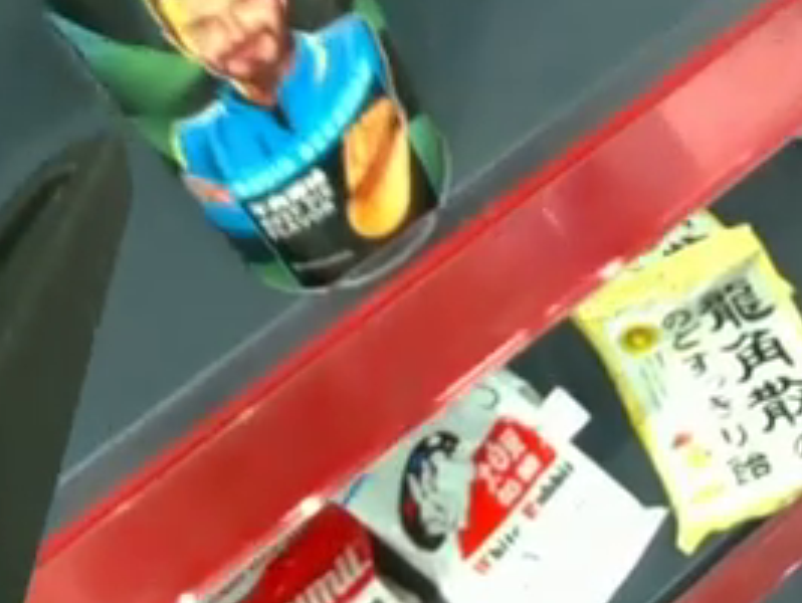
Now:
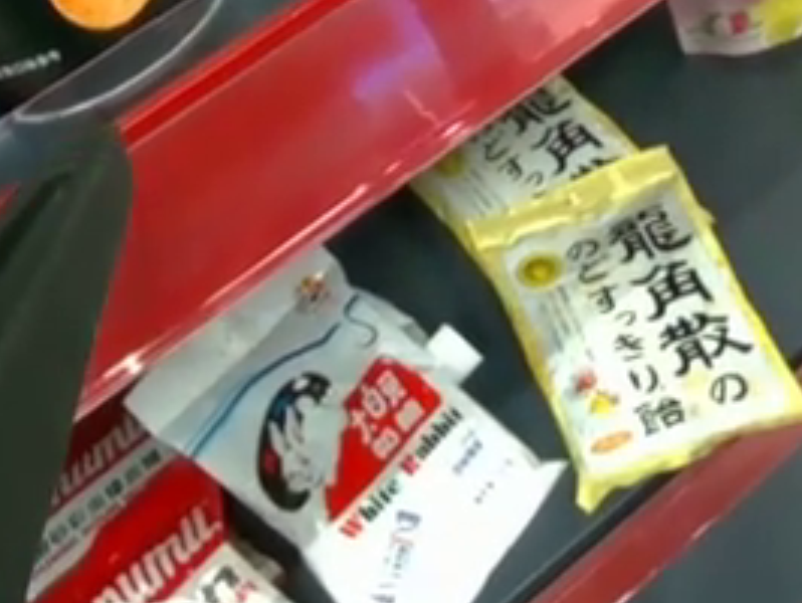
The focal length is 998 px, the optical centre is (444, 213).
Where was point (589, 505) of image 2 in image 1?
[688, 547]
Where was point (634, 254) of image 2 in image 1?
[723, 323]
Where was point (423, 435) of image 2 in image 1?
[541, 485]
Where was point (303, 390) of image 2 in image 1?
[436, 446]
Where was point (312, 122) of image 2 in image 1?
[501, 283]
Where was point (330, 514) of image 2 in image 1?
[463, 553]
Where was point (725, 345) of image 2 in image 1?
out of view
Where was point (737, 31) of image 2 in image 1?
out of view
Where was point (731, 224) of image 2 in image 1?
out of view
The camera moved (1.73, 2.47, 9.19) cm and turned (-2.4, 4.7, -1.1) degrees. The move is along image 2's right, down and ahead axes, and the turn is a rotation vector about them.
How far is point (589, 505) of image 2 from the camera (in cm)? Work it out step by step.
Same point in image 1: (688, 547)
Lens distortion: small
With the camera's turn undone = (688, 547) rotated by (2.4, -4.7, 1.1) degrees = (594, 500)
Disparity in x = 594 - 589 = 5 px, too small to triangulate
Estimated depth ≈ 52.1 cm
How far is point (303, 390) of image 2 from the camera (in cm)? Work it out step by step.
Same point in image 1: (436, 446)
Lens distortion: small
With the camera's turn undone = (436, 446) rotated by (2.4, -4.7, 1.1) degrees = (350, 402)
Disparity in x = 350 - 303 = 47 px
Pixels from centre = 350 - 444 = -94 px
Depth = (focal length * move right - pixels from centre * move ahead) / disparity = (998 * 1.73 - (-94) * 9.19) / 47 = (1726.54 - (-863.86)) / 47 = 2590.4 / 47 = 55.1 cm
